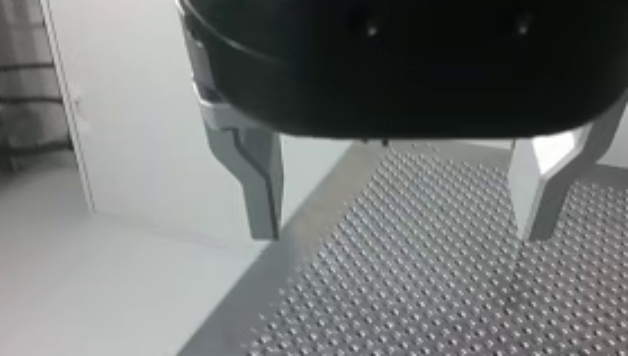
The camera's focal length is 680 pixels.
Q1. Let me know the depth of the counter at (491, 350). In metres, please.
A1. 0.595 metres

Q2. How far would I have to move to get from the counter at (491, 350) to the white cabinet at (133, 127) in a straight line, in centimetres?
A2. 142.2 centimetres

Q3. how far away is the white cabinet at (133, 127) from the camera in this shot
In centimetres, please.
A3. 183.7 centimetres

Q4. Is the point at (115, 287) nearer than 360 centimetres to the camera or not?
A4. yes

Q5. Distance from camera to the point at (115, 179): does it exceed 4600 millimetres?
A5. no

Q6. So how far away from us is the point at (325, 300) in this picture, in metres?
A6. 0.660 metres

